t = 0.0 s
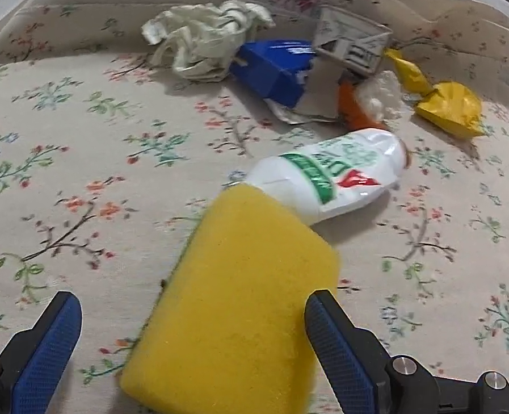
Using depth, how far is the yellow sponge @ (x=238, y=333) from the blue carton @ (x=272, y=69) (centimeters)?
17.6 cm
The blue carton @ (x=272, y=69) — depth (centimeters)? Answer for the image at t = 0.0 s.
22.4 cm
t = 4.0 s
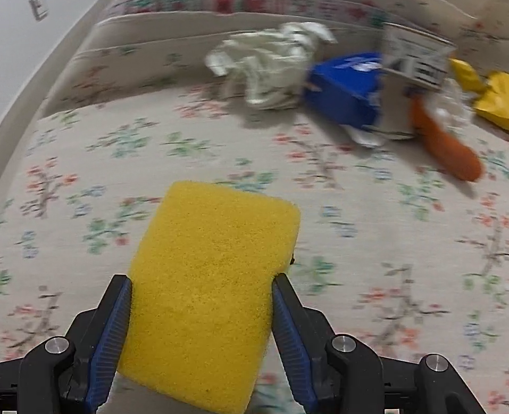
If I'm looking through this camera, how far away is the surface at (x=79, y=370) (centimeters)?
6.3 cm
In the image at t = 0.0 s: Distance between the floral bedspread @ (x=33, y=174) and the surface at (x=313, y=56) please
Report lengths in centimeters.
20.8 cm
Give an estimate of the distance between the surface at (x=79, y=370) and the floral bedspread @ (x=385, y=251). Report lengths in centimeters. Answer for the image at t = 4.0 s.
16.1 cm
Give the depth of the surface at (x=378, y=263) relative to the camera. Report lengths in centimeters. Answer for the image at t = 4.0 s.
17.2 cm
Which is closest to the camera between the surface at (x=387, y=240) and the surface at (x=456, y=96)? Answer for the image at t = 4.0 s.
The surface at (x=387, y=240)
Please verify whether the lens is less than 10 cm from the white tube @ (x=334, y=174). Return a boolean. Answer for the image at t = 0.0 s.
False
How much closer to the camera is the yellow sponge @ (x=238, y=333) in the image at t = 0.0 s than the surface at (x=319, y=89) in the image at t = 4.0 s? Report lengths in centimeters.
11.4 cm
